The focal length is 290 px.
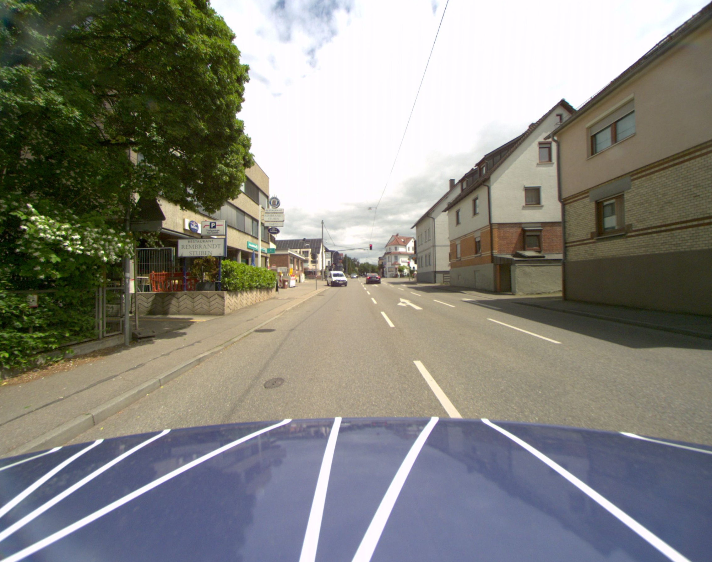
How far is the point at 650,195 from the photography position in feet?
30.8

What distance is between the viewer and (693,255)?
829cm

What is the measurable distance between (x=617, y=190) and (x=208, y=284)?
590 inches

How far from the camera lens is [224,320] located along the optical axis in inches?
391

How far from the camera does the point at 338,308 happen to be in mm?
13172

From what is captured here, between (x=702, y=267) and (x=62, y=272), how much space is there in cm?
1427

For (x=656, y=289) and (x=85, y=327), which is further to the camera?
(x=656, y=289)

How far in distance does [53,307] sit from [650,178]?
1522cm

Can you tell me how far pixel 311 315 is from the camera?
439 inches

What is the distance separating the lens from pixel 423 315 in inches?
404

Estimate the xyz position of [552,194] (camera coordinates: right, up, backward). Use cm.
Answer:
(1274, 569, -1940)

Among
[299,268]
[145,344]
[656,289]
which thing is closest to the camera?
[145,344]

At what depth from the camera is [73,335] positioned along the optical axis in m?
4.58

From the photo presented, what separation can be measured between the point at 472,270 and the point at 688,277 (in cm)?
1459

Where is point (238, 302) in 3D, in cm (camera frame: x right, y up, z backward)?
(-487, -89, -1154)

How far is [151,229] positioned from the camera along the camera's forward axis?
17.5 ft

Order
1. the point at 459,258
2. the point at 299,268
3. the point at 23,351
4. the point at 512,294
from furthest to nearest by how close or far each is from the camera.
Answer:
the point at 299,268 > the point at 459,258 > the point at 512,294 > the point at 23,351

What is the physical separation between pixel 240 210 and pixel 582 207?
65.2 ft

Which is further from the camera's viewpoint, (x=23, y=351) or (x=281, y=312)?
(x=281, y=312)

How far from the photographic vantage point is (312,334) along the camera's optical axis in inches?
304

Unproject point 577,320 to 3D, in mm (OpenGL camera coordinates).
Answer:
(6663, -1198, -9136)

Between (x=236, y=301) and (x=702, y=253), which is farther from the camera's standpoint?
(x=236, y=301)

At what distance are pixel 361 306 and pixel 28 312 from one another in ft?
35.3
